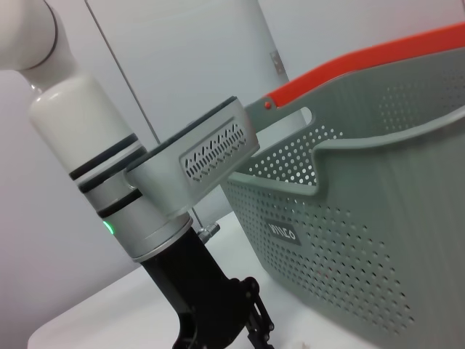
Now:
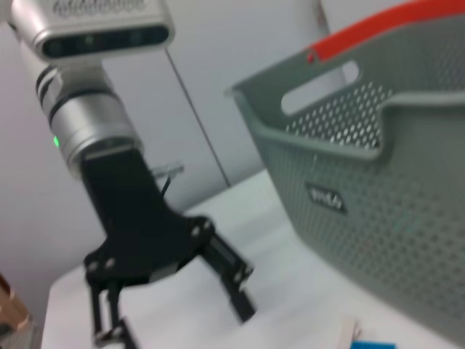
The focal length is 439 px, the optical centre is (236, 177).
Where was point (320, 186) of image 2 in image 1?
[278, 222]
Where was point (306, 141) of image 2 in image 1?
[264, 181]
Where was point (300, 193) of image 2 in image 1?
[262, 228]
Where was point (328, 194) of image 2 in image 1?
[284, 229]
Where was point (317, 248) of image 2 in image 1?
[282, 279]
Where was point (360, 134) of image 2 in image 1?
hidden
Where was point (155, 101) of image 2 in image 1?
hidden
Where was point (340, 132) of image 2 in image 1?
[299, 171]
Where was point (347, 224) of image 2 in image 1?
[302, 254]
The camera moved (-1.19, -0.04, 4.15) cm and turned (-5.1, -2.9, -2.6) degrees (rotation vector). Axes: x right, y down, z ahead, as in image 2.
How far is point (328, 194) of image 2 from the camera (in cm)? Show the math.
In image 1: (284, 229)
Lens distortion: small
Corrected for the turn = (284, 229) rotated by (5.1, 2.9, 2.6) degrees = (305, 193)
Disparity in x = 305 - 328 = -23 px
Pixels from centre = 305 - 236 = 69 px
Depth = (focal length · move right - pixels from centre · move ahead) / disparity = (439 · (-1.19) - 69 · 4.15) / (-23) = (-522.41 - 286.35) / (-23) = -808.76 / (-23) = 35.2 cm
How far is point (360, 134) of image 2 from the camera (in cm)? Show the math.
In image 1: hidden, so can't triangulate
Depth ≈ 56.2 cm
